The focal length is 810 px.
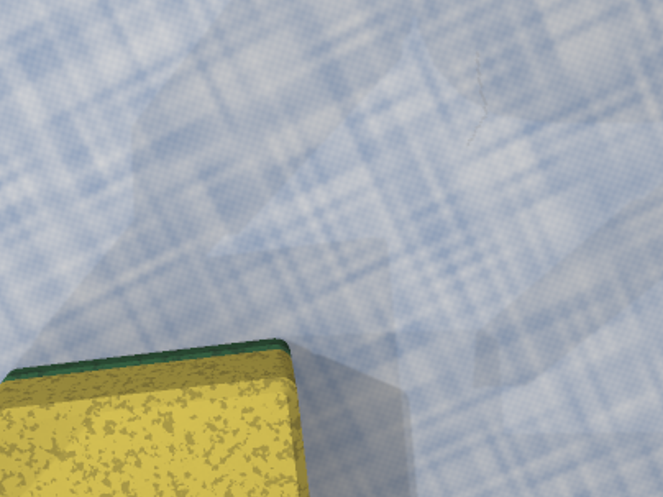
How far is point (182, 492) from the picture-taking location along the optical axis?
14.6 cm

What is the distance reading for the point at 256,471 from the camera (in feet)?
0.481

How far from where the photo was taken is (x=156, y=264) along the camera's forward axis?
0.530 feet

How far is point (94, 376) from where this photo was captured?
0.153m

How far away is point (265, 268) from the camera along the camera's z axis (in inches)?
6.46

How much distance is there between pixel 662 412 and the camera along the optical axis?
18.0 centimetres

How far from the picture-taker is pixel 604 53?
0.162 m

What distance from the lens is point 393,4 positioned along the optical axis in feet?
0.512

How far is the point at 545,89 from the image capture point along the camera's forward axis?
0.163 meters

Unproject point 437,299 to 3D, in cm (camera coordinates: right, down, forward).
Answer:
(2.1, 1.0, 16.9)
